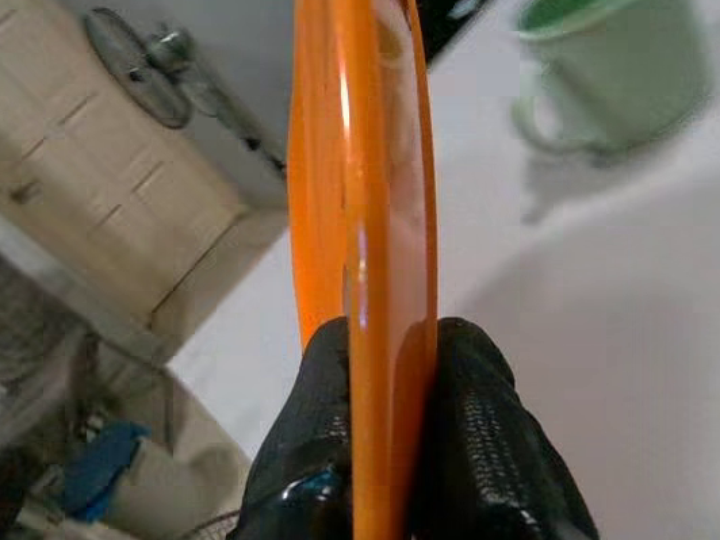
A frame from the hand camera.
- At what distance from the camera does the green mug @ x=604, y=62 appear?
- 263 millimetres
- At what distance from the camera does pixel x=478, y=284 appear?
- 298 millimetres
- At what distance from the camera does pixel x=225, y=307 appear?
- 480 millimetres
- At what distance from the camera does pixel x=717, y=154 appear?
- 262 millimetres
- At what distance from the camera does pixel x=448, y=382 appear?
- 71 millimetres
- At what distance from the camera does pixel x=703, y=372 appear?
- 197 millimetres
